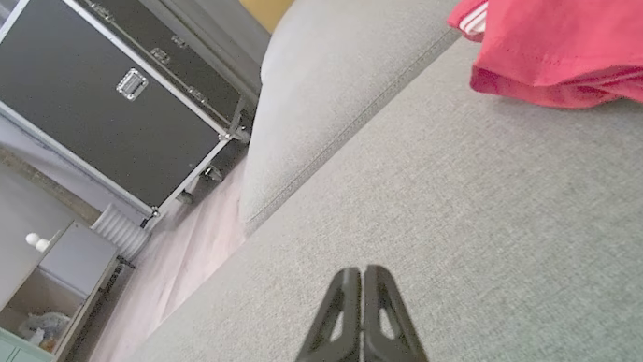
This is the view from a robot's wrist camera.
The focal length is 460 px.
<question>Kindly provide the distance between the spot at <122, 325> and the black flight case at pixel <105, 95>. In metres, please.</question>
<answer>Somewhere around 1.22 metres.</answer>
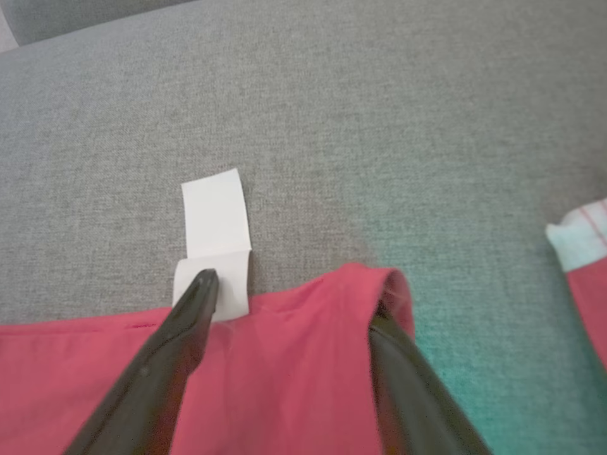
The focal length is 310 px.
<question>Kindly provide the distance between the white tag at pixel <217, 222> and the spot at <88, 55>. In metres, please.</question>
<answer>Somewhere around 0.15 metres.</answer>
